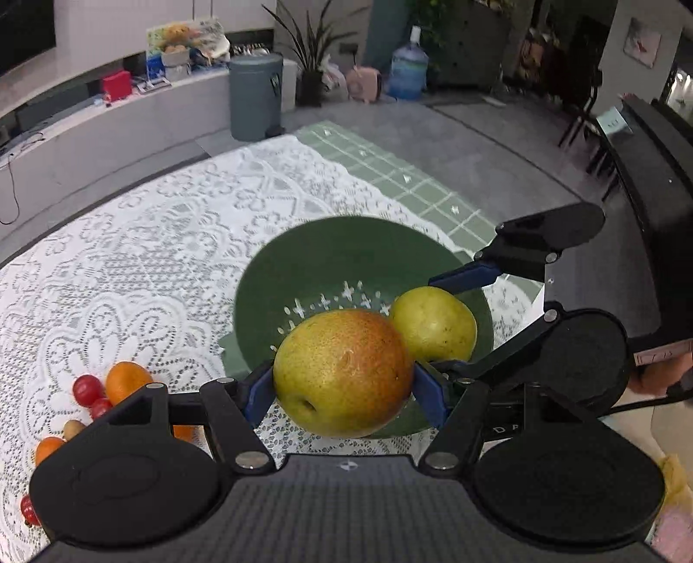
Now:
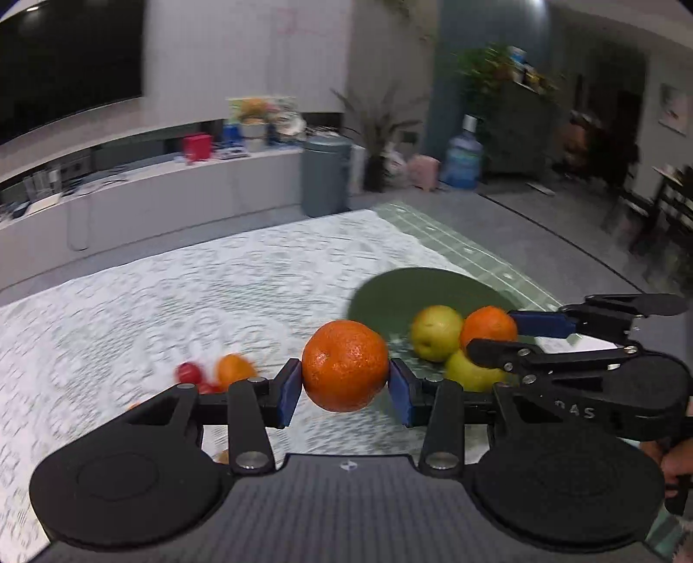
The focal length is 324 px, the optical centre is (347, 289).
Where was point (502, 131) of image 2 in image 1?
[451, 43]
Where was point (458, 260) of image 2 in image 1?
[394, 192]
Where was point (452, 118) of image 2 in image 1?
[396, 28]
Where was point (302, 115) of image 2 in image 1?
[228, 36]
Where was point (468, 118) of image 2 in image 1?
[414, 29]
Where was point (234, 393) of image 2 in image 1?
on the gripper
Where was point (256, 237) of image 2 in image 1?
[157, 188]
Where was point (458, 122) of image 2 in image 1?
[403, 32]
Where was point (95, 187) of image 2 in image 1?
[16, 153]
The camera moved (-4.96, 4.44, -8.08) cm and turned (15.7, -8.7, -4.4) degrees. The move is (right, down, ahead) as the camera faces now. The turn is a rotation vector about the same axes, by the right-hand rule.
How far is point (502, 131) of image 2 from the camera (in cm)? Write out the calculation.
Match in image 1: (451, 43)
Lens distortion: too large to triangulate
Estimated depth ~ 229.1 cm
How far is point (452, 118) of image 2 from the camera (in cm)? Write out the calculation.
Match in image 1: (396, 28)
Lens distortion: too large to triangulate
Estimated depth ~ 228.9 cm
